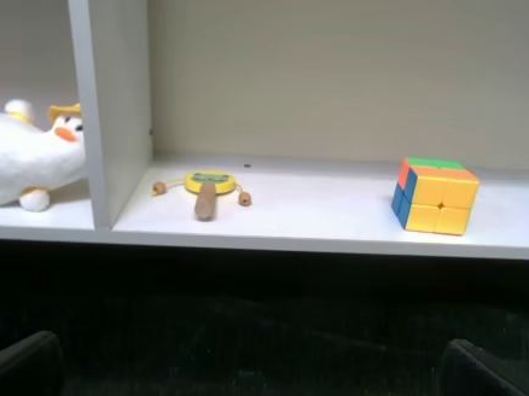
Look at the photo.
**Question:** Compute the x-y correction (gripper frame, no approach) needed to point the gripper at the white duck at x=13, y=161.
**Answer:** It's 0.194 meters to the left and 0.033 meters down in the gripper's frame.

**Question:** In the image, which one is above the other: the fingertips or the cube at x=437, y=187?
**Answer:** In the image, the cube at x=437, y=187 is above the fingertips.

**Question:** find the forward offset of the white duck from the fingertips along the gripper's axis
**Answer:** Approx. 0.223 meters.

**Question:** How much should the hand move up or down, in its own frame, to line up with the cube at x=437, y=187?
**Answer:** The TCP, moving up or down in the end effector's frame to center on the cube at x=437, y=187, needs to go 0.057 meters down.

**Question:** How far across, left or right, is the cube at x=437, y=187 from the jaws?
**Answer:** 0.150 meters to the right, roughly.

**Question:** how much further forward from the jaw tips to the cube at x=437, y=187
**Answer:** Estimated 0.232 meters.

